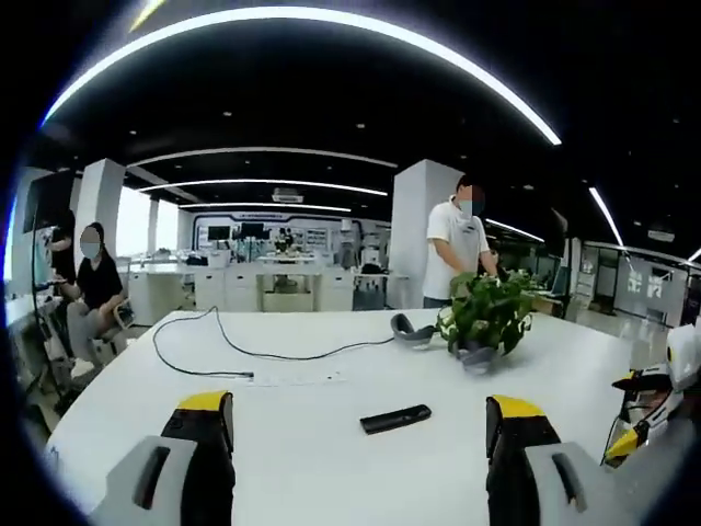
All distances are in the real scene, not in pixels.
> Length of the straight line joining the point at x=366, y=388 and the point at x=218, y=164?
roughly 416.9 centimetres
> Length of the straight line joining the point at x=173, y=295 and the point at x=174, y=340?
roughly 237.1 centimetres
> Length of the straight line joining the point at x=444, y=318 and the point at x=351, y=330?
roughly 35.9 centimetres
> I need to know which of the point at x=366, y=388 and the point at x=173, y=295 is farther from the camera.
That's the point at x=173, y=295.
> How far from the camera would you say the point at x=444, y=318 is?
Close to 77.0 centimetres.
> What distance separates the point at x=174, y=340 from the camera?
The point at x=174, y=340 sits about 58.4 centimetres away.
> Say which is more distant from the camera: the point at x=271, y=338 or the point at x=218, y=164.
The point at x=218, y=164 is farther.
> What's the distance to the point at x=351, y=330 from the camera position?
Estimated at 89.4 centimetres.
